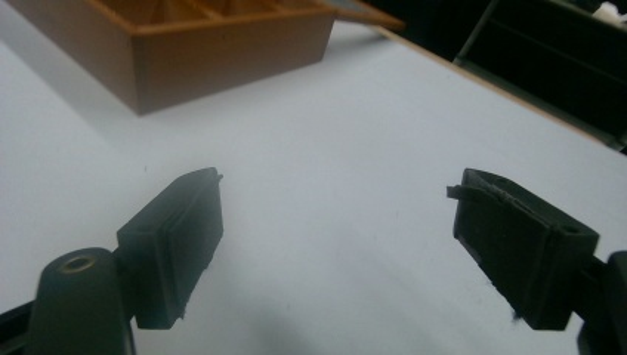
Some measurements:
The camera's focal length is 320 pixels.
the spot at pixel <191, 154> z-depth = 0.18 metres
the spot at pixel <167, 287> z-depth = 0.07 metres
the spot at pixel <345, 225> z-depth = 0.18 metres
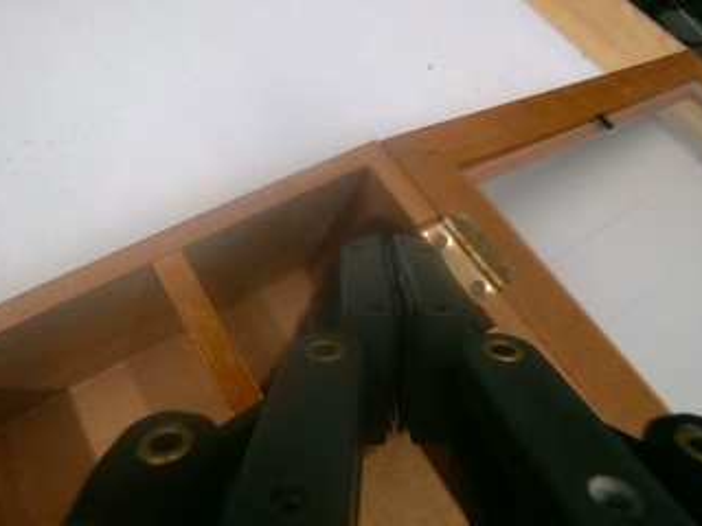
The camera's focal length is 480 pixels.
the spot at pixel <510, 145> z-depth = 0.16 metres
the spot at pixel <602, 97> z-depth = 0.19 metres
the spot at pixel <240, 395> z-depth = 0.10 metres
